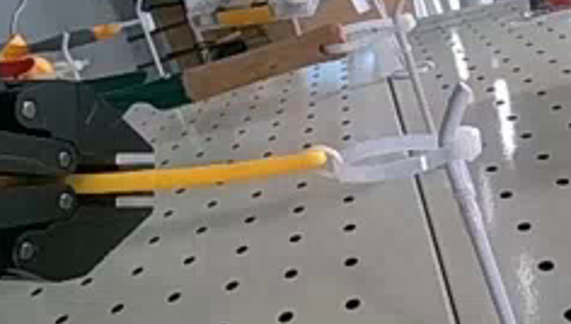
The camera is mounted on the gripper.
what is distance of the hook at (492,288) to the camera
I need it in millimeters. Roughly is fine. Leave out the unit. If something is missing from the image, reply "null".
140
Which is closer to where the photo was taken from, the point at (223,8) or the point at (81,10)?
point at (223,8)
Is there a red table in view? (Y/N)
N
